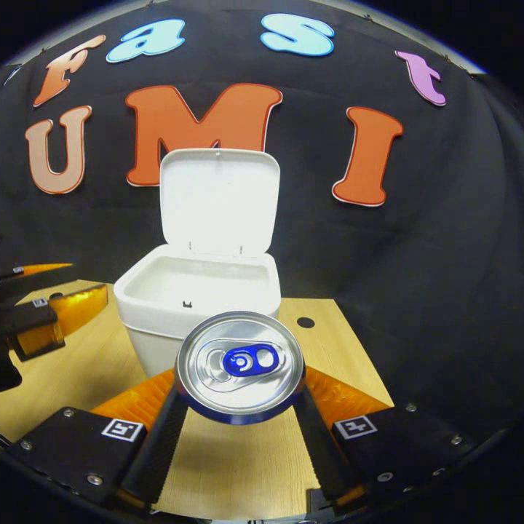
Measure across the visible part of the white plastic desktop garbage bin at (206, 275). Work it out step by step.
Real span ≈ 20.9 cm
Opposite edges: (136, 262), (273, 261)
Span in pixels = sqrt((273 - 136)^2 + (262 - 261)^2) = 137 px
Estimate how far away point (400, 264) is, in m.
0.580
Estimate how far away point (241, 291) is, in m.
0.405
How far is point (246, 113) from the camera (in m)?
0.375
